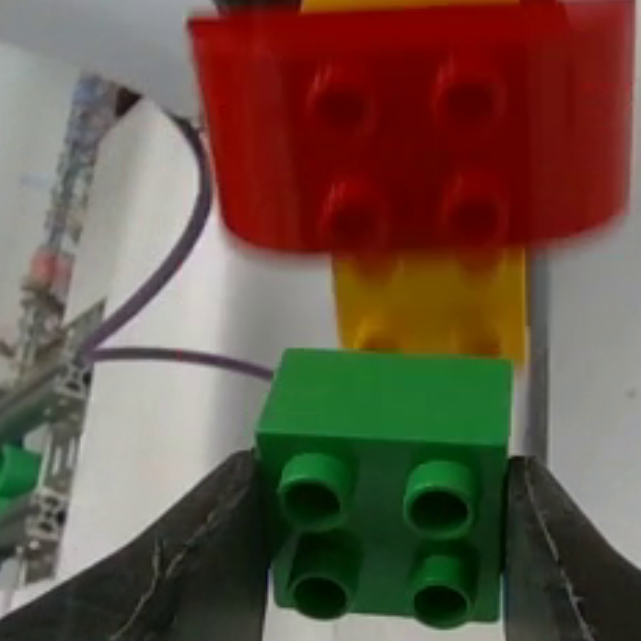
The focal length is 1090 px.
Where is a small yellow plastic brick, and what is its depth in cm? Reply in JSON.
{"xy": [399, 305], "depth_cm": 17.2}
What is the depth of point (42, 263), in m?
2.262
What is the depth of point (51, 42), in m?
0.451
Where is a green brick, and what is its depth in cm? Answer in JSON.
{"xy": [382, 446], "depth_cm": 13.4}
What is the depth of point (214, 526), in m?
0.113
